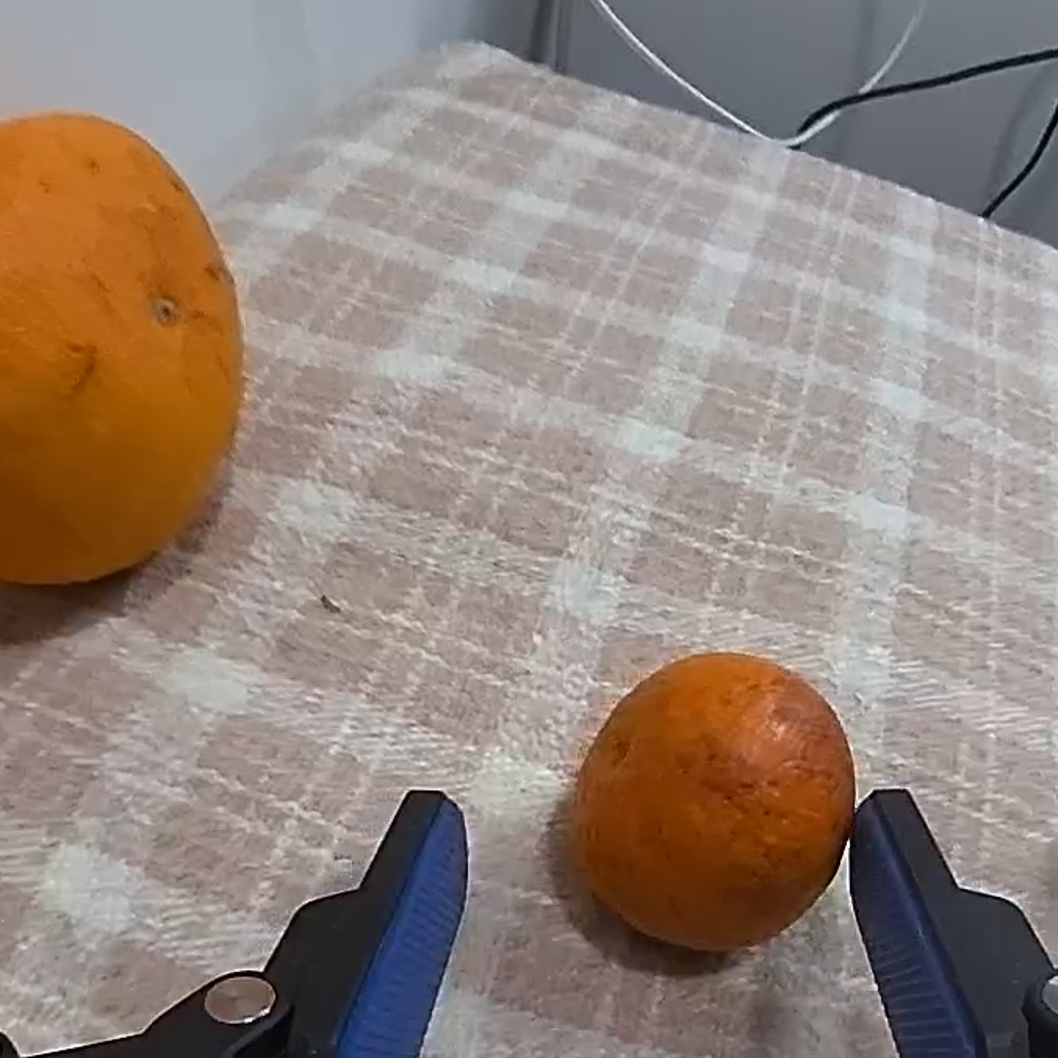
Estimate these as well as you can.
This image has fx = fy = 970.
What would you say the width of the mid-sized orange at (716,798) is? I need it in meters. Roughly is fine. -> 0.03 m.
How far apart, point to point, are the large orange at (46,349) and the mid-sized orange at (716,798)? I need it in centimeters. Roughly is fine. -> 10 cm.
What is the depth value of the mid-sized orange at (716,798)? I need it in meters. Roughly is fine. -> 0.11 m.
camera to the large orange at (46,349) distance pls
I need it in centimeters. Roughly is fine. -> 10 cm.
